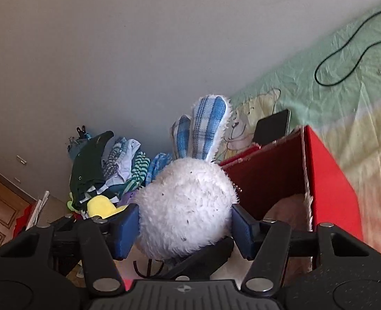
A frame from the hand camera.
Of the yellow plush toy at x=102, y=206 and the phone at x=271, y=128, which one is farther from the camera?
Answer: The phone.
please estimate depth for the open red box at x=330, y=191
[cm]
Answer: 17.6 cm.
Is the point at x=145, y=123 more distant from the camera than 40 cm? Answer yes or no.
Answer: Yes.
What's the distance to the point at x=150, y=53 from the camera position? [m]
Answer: 0.638 m.
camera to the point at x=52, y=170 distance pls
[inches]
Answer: 56.7 in.
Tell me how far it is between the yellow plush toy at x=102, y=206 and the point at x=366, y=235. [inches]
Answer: 11.6 in.
